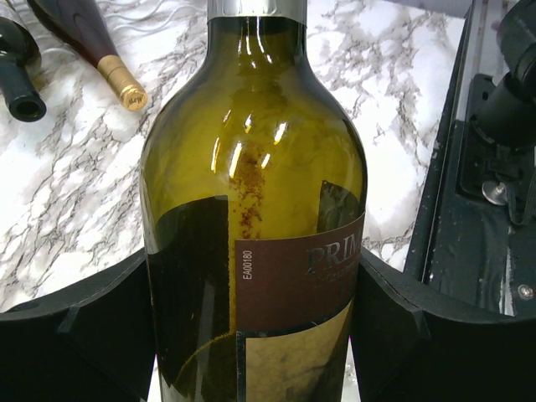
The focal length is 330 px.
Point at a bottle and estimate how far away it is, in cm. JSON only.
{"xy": [254, 167], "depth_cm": 7.9}
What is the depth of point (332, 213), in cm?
8.7
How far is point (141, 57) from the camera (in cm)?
43.0
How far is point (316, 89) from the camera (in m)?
0.094
